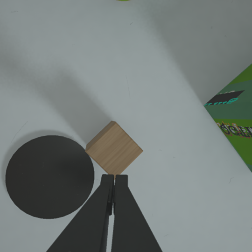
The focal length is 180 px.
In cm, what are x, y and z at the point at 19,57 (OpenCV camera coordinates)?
(-10.7, -7.0, 18.3)

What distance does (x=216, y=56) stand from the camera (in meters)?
0.22

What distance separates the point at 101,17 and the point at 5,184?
7.89 inches

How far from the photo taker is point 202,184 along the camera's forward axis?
0.23 meters

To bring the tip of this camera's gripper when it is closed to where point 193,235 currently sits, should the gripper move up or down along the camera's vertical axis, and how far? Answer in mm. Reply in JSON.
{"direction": "down", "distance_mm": 92}

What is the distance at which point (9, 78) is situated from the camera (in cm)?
18.2

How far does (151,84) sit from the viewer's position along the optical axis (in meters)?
0.21

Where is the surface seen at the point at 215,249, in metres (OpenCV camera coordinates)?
(0.114, 0.157, 0.236)

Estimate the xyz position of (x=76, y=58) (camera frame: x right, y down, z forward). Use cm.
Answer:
(-5.3, -7.2, 19.3)

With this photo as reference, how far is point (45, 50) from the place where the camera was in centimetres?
18.7

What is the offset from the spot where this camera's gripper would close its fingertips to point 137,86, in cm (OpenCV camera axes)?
(2.1, -8.8, 6.0)

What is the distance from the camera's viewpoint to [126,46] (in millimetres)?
201

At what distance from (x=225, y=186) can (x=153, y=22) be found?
8.51 inches

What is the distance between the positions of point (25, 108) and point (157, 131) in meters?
0.14

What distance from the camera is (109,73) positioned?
20.0 centimetres

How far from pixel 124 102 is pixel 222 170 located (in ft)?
0.49

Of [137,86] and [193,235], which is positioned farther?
[193,235]

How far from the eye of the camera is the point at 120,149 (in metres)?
0.17

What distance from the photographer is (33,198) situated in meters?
0.19

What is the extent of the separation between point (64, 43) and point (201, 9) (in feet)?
0.53

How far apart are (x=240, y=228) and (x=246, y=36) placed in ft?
0.80
